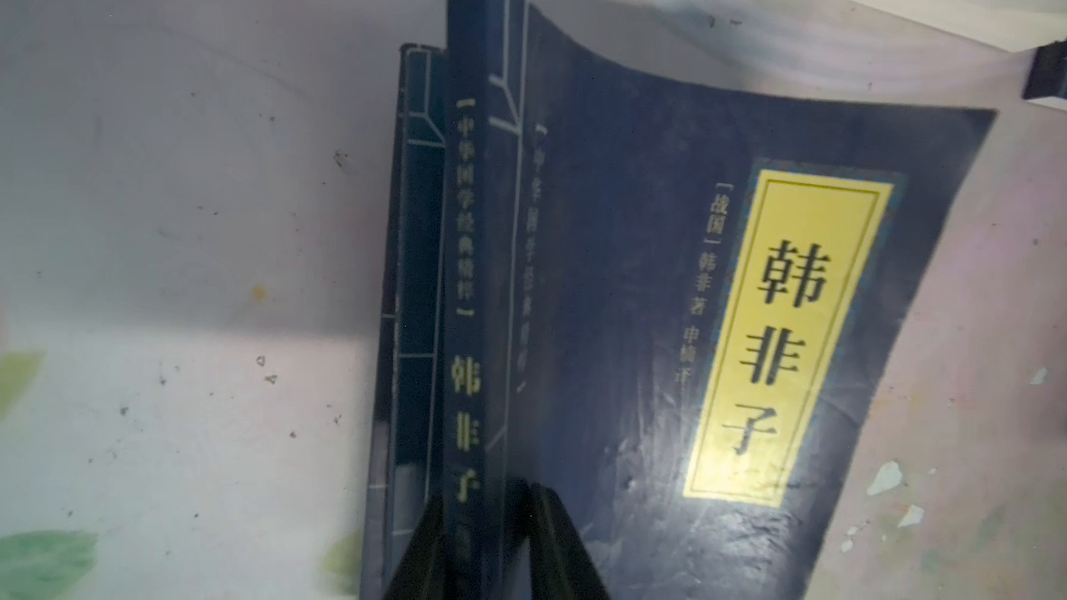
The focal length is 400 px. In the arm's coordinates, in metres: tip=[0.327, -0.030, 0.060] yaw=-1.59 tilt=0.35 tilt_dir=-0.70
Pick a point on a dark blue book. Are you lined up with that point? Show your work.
Dark blue book: pixel (690, 238)
Where the gripper would land: (491, 494)
Gap right in the image ≈ 0.054 m
Gap up in the image ≈ 0.055 m
Image right, in the arm's axes = (cos(yaw), sin(yaw)) = (cos(-1.59), sin(-1.59)) = (-0.019, -1.000)
Image up, in the arm's axes = (-sin(yaw), cos(yaw)) = (1.000, -0.019)
Move = gap right · image right + gap up · image up = 0.054 · (-0.019, -1.000) + 0.055 · (1.000, -0.019) = (0.054, -0.055) m
New position = tip + move = (0.327, -0.030) + (0.054, -0.055) = (0.381, -0.085) m
Distance to move = √(0.054² + (-0.055)²) = 0.077 m
Lined up (within 0.02 m)? 0.077 ≥ 0.02, so no
